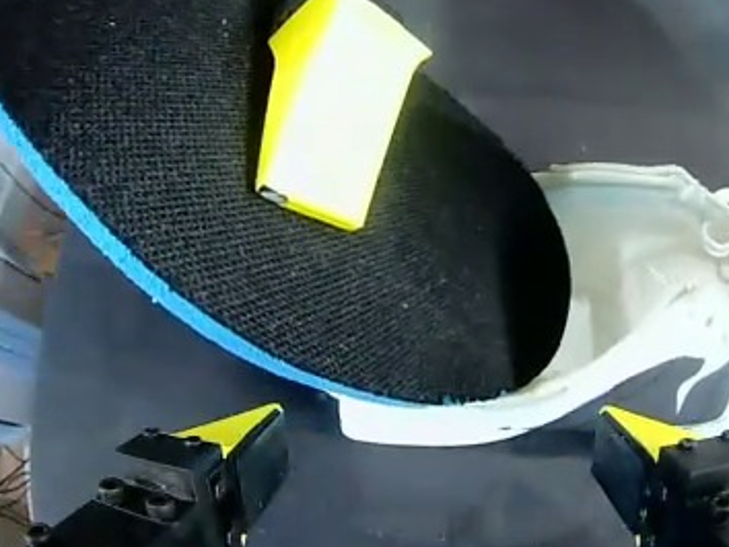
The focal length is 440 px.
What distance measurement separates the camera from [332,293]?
7.2 cm

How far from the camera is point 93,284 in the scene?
0.872 feet

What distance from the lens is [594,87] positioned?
0.827ft

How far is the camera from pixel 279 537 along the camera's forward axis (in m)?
0.19

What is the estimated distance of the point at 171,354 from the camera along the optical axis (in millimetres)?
236

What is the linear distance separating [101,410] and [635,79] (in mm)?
434

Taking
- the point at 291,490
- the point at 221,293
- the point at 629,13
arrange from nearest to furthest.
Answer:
the point at 221,293, the point at 291,490, the point at 629,13

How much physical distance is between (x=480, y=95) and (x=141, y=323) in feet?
0.87

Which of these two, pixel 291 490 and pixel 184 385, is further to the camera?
pixel 184 385

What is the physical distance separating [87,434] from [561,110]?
0.38 metres

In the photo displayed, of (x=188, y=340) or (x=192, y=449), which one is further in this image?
(x=188, y=340)

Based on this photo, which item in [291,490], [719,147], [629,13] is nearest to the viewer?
[291,490]

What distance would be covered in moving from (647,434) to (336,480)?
156mm

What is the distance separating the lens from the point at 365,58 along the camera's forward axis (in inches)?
2.72

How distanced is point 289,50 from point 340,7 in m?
0.01

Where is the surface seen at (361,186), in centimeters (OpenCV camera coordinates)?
(-0.1, -1.5, 7.3)

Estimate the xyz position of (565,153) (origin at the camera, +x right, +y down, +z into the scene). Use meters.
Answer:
(0.121, -0.074, 0.237)

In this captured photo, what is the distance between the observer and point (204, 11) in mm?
67

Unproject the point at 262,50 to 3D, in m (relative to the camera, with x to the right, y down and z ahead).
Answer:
(-0.021, -0.043, 0.075)

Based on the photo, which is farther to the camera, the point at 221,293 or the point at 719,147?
the point at 719,147

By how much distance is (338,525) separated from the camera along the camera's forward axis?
187 millimetres

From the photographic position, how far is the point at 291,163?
6.7 centimetres

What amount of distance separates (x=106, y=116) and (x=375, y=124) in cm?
4.5
